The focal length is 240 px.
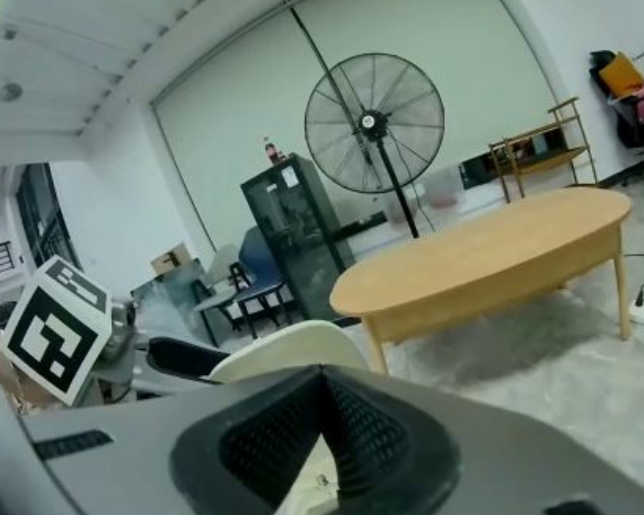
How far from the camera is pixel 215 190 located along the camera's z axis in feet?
7.11

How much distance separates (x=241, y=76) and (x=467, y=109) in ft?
6.43

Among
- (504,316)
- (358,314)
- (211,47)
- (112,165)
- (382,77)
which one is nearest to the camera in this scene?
(358,314)

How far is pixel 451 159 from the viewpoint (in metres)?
1.67

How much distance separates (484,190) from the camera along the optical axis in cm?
162.9

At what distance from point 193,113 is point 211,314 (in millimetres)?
1973

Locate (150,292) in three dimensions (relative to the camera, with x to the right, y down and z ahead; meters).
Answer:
(-1.455, 0.302, 1.752)

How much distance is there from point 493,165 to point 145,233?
11.230 ft

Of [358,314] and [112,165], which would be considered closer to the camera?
[358,314]

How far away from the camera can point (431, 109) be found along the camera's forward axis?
100.6cm

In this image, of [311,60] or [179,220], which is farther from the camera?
[179,220]

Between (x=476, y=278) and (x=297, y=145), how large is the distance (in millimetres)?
1819

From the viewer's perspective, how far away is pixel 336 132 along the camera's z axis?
1262 millimetres

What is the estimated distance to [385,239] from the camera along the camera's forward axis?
174.9cm

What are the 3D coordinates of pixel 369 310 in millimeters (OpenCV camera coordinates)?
(118, 130, 571)

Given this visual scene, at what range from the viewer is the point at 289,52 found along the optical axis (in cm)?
165.0

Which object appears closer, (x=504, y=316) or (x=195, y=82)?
(x=504, y=316)

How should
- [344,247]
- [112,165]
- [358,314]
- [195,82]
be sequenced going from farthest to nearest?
[112,165] → [195,82] → [344,247] → [358,314]

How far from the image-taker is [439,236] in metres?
0.87

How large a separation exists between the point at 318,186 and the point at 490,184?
1416mm

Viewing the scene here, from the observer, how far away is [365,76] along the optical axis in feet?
3.52

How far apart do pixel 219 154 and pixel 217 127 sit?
257 mm

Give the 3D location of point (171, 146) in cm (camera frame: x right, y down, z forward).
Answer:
(-158.0, -116.0, 212.5)
